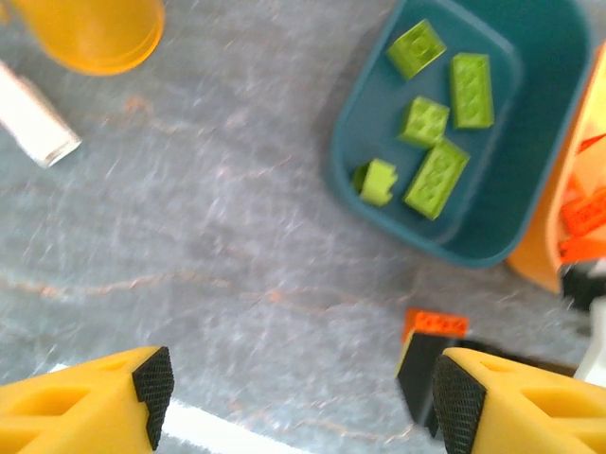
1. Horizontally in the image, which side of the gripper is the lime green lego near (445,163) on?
Right
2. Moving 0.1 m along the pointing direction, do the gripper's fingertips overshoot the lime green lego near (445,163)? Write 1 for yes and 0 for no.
0
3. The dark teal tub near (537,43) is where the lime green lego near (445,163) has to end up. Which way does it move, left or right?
Right
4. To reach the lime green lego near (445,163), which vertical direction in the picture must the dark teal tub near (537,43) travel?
Down
